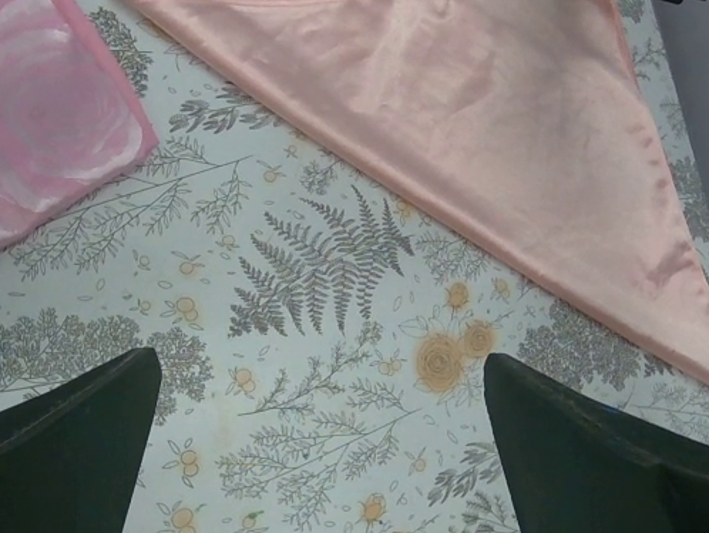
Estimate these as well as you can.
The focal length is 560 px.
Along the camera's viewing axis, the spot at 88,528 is 103 mm out.
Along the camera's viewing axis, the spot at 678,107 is 606 mm out.
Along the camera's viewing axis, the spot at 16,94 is 319 mm out.
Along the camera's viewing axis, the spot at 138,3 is 372 mm out.
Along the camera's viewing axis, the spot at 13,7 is 326 mm out.
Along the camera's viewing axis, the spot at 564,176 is 517 mm out.
